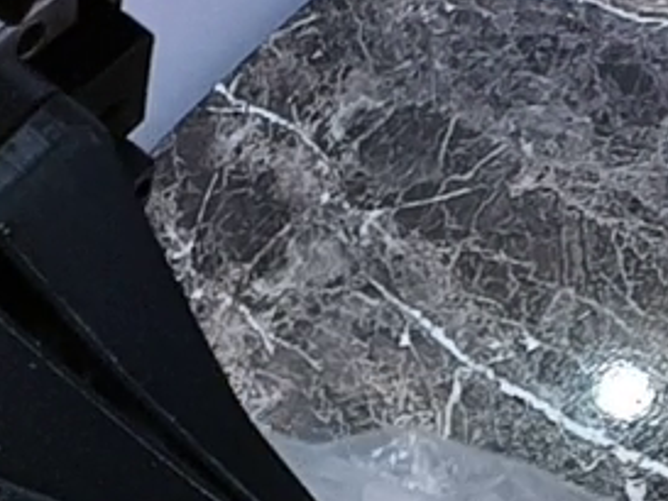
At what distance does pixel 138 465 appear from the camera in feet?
0.330

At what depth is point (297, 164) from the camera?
556 mm

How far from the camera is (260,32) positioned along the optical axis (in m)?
0.694

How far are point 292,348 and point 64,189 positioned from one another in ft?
1.261

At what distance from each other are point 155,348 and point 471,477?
29.9 centimetres

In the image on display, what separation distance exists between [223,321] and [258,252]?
0.049m

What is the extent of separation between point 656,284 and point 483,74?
19.2 centimetres

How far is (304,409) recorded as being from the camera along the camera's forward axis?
45.3cm

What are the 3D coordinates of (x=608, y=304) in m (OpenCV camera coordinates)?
(0.132, 0.026, 0.390)

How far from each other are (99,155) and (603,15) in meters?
0.449

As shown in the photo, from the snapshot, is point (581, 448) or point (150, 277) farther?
point (581, 448)

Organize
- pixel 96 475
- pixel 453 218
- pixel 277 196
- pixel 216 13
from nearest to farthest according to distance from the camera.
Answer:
pixel 96 475 → pixel 453 218 → pixel 277 196 → pixel 216 13

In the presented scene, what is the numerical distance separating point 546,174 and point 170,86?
0.357 m

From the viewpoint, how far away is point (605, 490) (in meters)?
0.346

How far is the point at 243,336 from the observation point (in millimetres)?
505

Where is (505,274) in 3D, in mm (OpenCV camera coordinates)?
(89, 13, 430)

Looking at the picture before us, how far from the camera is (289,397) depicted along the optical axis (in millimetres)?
463

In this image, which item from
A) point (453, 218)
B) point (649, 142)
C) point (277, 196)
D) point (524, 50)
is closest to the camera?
point (649, 142)

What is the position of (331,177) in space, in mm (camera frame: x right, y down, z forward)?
(-2, -46, 533)

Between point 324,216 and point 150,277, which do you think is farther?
point 324,216

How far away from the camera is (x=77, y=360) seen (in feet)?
0.349

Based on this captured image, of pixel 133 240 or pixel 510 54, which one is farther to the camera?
pixel 510 54

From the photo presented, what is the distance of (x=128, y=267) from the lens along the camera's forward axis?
0.104m
